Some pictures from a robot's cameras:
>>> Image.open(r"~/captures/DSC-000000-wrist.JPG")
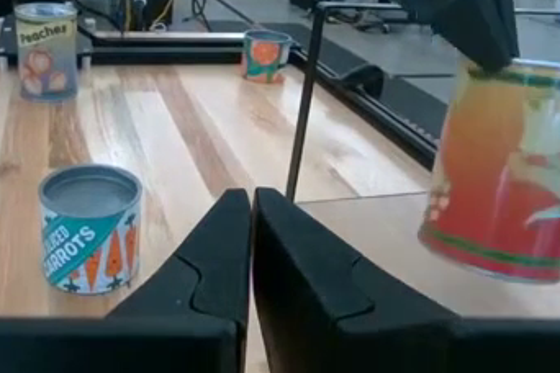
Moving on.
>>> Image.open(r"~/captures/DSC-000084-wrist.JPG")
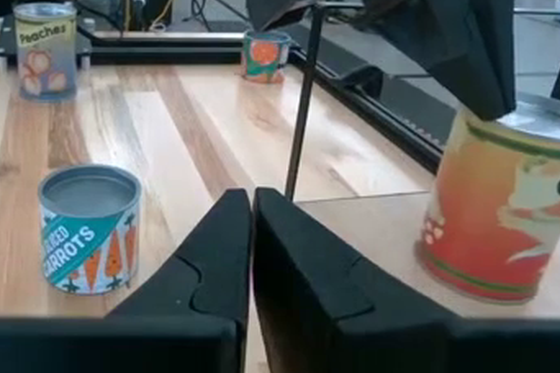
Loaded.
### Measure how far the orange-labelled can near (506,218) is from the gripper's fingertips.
22.0 centimetres.

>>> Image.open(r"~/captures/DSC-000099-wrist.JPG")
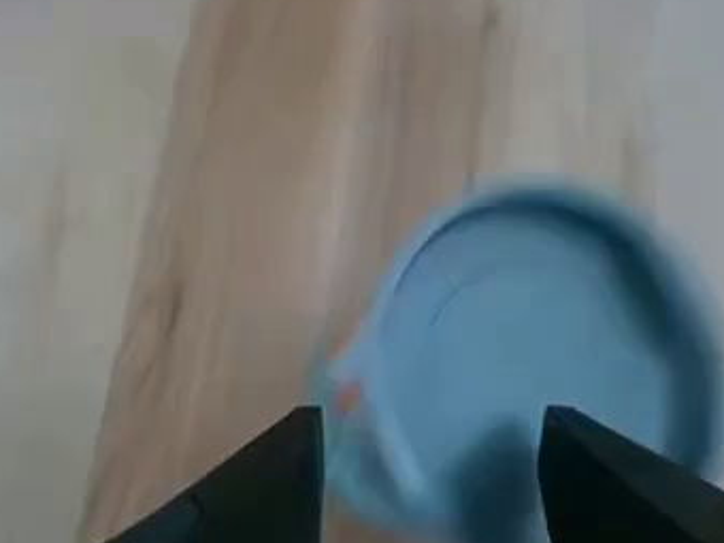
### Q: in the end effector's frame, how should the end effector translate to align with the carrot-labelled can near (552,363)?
1.8 centimetres to the right and 1.1 centimetres up, then it's aligned.

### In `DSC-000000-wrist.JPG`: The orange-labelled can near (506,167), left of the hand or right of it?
The answer is right.

